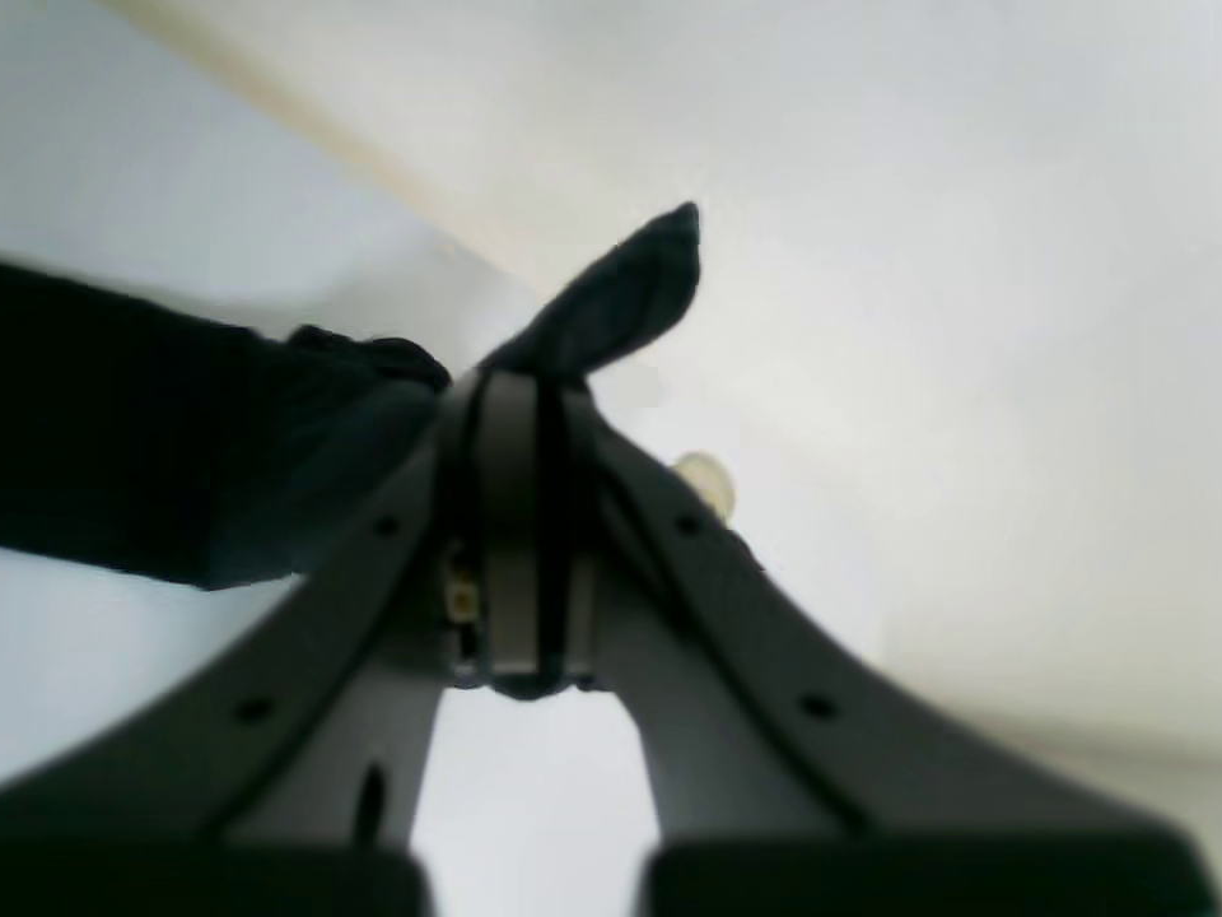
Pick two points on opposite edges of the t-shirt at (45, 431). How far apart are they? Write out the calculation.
Real size ≈ 16.1 cm
Edges: (15, 549), (84, 284)
Size in the image = √((84 - 15)² + (549 - 284)²) = 274 px
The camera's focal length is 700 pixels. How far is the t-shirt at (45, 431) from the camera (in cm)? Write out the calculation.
Distance = focal length × real size / size in the image = 700 × 16.1 / 274 = 41.1 cm
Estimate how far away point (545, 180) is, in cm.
56.6
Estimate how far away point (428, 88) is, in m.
0.529
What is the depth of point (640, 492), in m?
0.090
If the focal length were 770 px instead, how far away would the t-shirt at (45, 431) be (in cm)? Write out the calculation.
Distance = focal length × real size / size in the image = 770 × 16.1 / 274 = 45.2 cm
